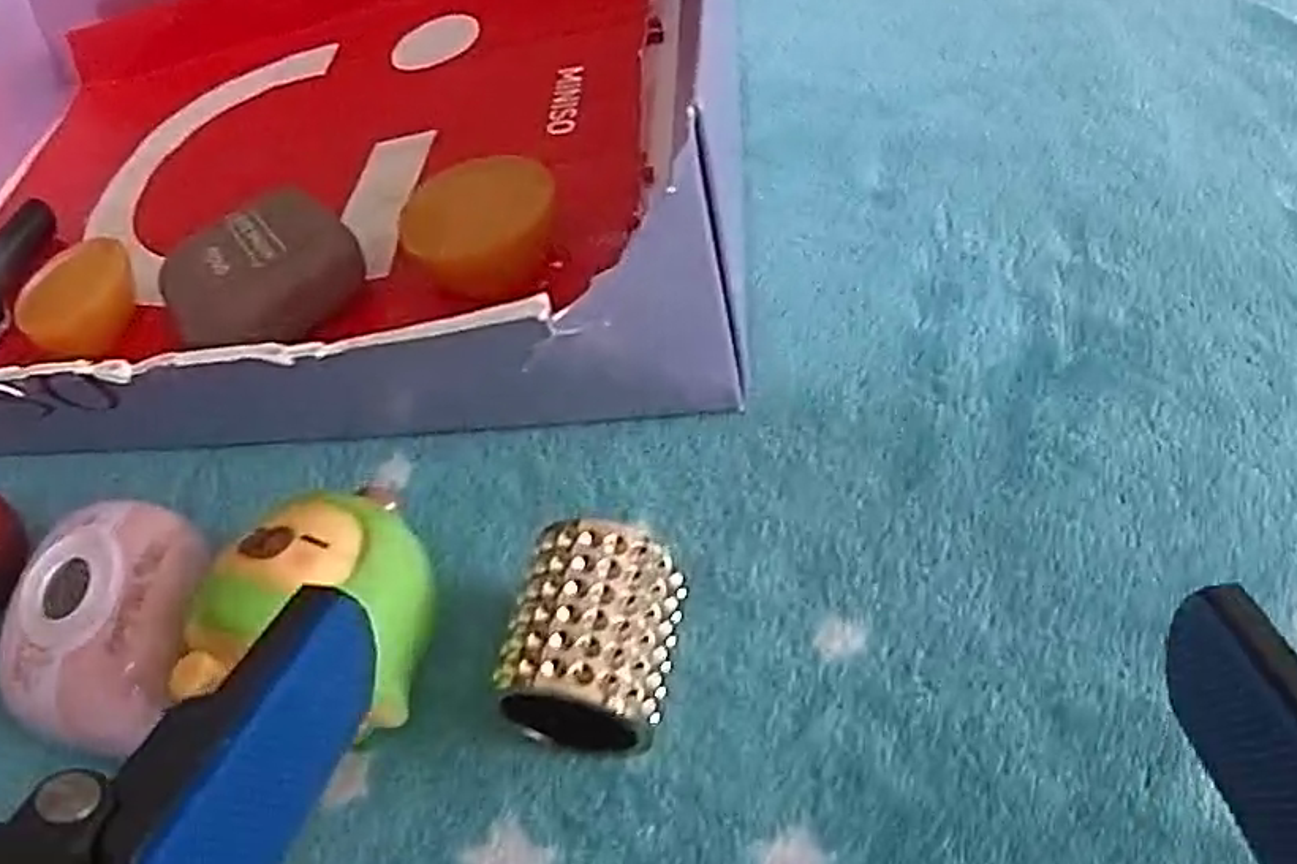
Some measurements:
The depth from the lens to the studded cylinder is 0.129 metres.
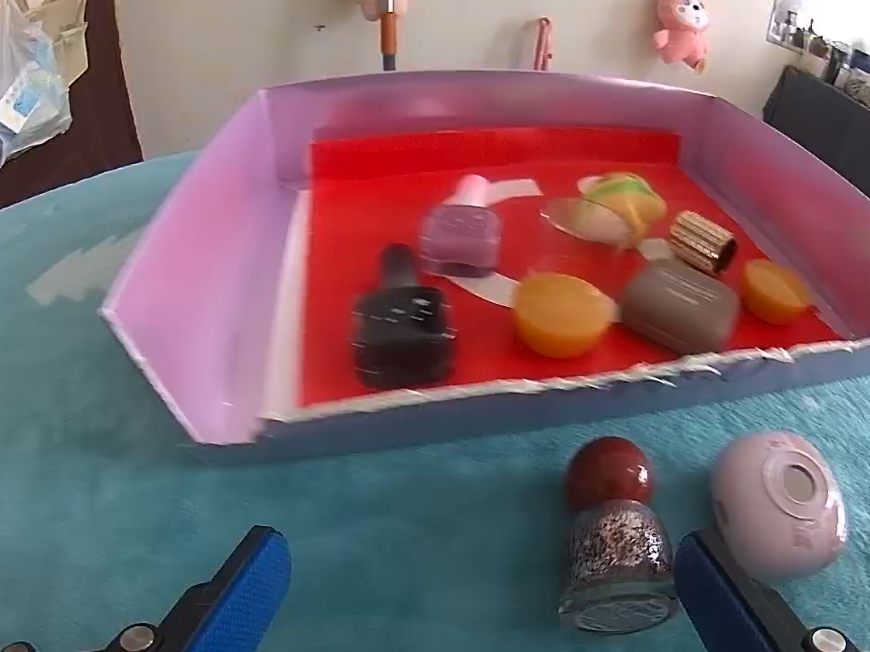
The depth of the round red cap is 0.137 metres.
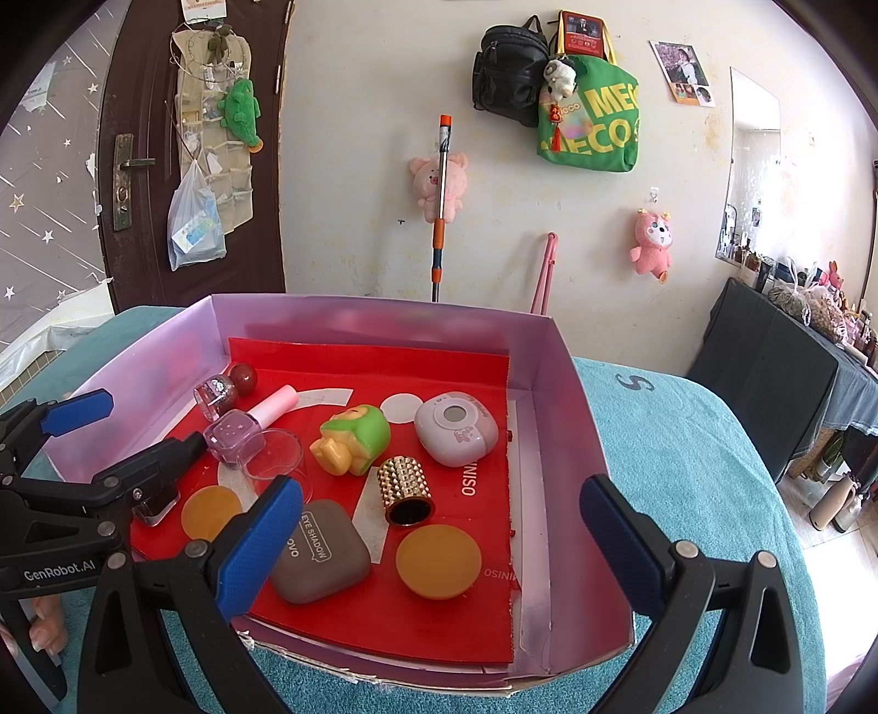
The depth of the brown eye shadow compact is 0.128 metres.
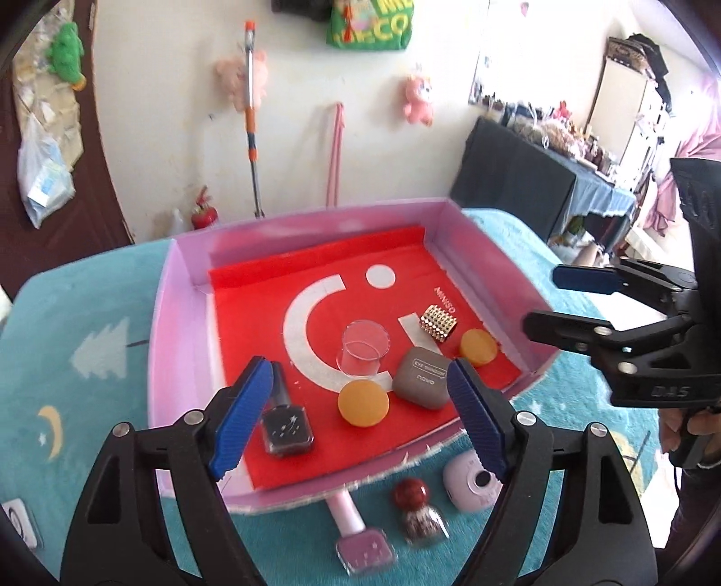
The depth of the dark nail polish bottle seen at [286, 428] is 0.165 metres.
